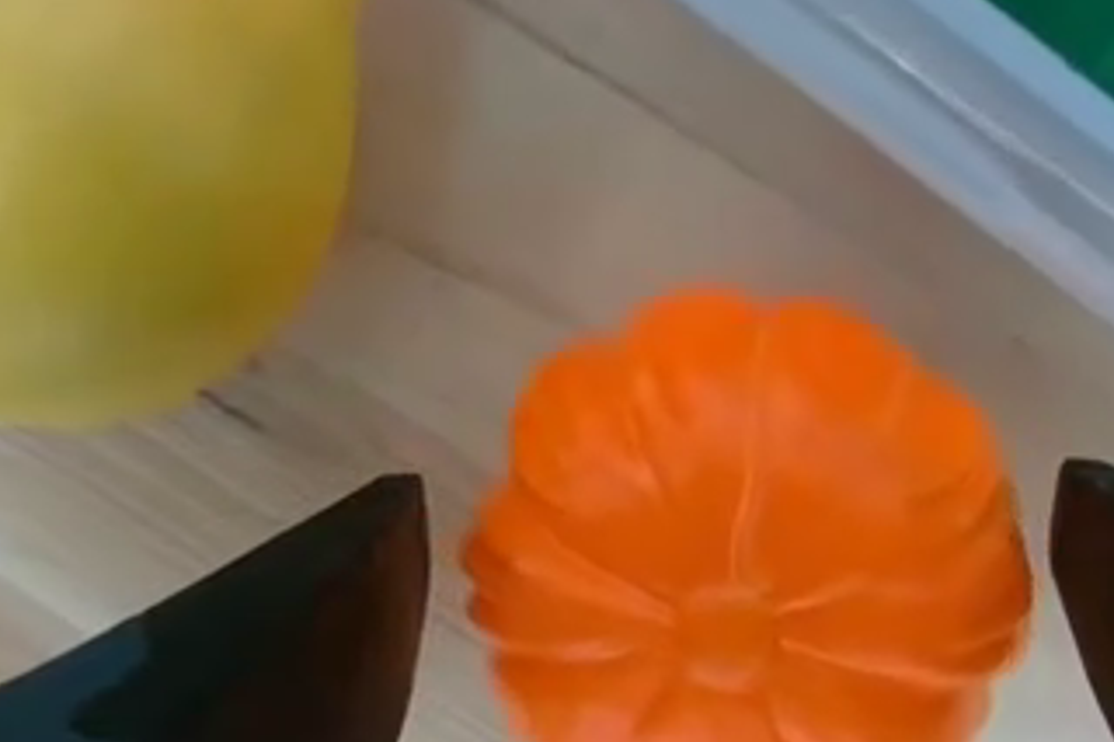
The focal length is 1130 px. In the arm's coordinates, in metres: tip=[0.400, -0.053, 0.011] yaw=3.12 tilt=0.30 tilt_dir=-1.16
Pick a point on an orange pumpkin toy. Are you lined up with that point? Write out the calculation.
Orange pumpkin toy: pixel (746, 566)
Going straight down, the gripper lands at: (735, 518)
Error right in the image ≈ 0.001 m
Error up in the image ≈ 0.001 m
Image right, in the arm's axes = (cos(yaw), sin(yaw)) = (cos(3.12), sin(3.12)) = (-1.000, 0.022)
Image up, in the arm's axes = (-sin(yaw), cos(yaw)) = (-0.022, -1.000)
Move = error right × image right + error up × image up = 0.001 × (-1.000, 0.022) + 0.001 × (-0.022, -1.000) = (-0.001, -0.001) m
Target = tip + move = (0.400, -0.053) + (-0.001, -0.001) = (0.399, -0.054) m
Length of the move = √((-0.001)² + (-0.001)²) = 0.001 m
Lined up (within 0.02 m)? 0.001 < 0.02, so yes
